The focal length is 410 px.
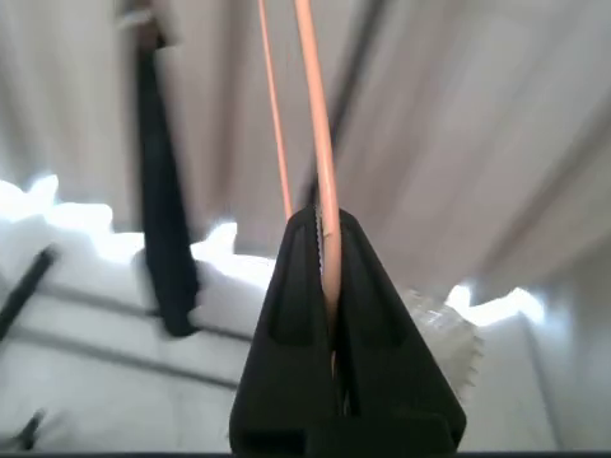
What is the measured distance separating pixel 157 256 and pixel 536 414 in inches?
50.89

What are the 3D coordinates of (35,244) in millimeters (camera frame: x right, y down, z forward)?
(-867, 50, 1269)

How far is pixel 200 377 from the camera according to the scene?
1.154 m

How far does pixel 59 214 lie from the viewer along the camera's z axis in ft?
4.431

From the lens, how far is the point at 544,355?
1.408 metres

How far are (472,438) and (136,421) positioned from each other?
3.167 feet

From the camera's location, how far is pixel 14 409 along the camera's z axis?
99.2 centimetres

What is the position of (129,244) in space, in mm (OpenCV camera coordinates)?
(-584, 51, 1332)

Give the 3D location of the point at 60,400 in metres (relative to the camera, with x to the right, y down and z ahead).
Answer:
(-0.637, 0.445, 1.030)

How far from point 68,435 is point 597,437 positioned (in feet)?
4.652

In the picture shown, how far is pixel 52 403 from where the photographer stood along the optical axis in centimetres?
101.9

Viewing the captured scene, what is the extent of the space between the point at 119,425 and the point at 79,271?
49.3cm

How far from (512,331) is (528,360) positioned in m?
0.107

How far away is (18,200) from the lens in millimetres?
1340

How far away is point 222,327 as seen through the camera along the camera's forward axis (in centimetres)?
125.1

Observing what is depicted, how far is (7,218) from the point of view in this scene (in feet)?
4.242

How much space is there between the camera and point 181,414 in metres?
1.082

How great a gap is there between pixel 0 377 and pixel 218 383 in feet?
1.853
